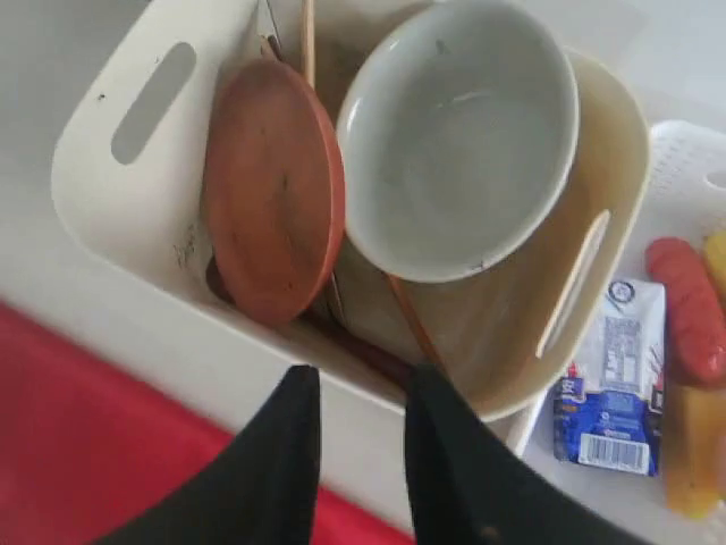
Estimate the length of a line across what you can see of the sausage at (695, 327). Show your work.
True size ~ 8.5 cm
Edges: (670, 238), (712, 384)
Size in the image = sqrt((712 - 670)**2 + (384 - 238)**2) = 152 px
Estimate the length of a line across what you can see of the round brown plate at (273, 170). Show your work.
True size ~ 13.2 cm
Edges: (274, 60), (274, 325)
Size in the image = 325 - 60 = 265 px
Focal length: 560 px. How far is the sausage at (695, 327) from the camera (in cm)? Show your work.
Distance from the camera = focal length * true size / size in the image = 560 * 8.5 / 152 = 31.3 cm
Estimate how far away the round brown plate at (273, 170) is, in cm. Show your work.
Distance from the camera = focal length * true size / size in the image = 560 * 13.2 / 265 = 27.9 cm
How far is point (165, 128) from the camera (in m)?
0.311
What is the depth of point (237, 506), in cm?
6.8
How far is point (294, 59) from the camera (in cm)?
31.6
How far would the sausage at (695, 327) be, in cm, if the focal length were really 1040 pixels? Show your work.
Distance from the camera = focal length * true size / size in the image = 1040 * 8.5 / 152 = 58.2 cm
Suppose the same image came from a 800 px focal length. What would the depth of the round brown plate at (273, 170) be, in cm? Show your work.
Distance from the camera = focal length * true size / size in the image = 800 * 13.2 / 265 = 39.8 cm
